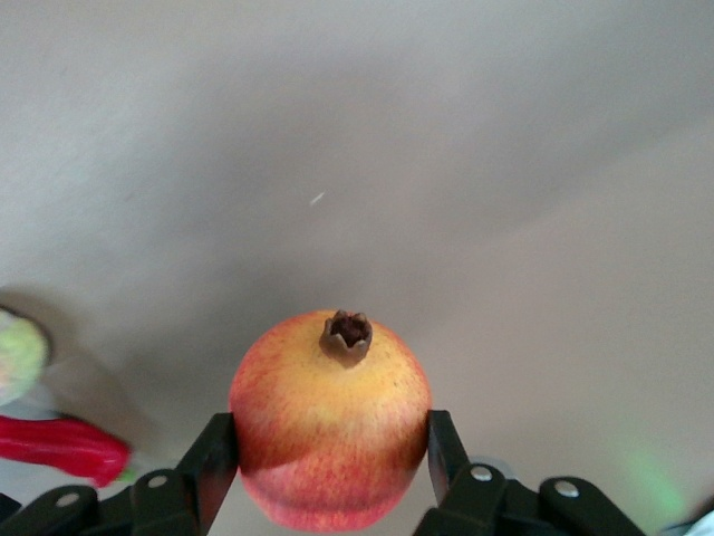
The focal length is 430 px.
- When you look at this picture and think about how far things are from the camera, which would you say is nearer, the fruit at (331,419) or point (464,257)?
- Closer: the fruit at (331,419)
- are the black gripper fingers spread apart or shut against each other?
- spread apart
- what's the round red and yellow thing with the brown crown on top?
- It's a pomegranate.
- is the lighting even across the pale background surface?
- No, it has soft darker shadows and a faint green glow at the lower right.
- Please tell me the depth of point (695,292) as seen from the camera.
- Maybe 13.5 in.
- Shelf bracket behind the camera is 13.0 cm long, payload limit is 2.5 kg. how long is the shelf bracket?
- 13.0 cm
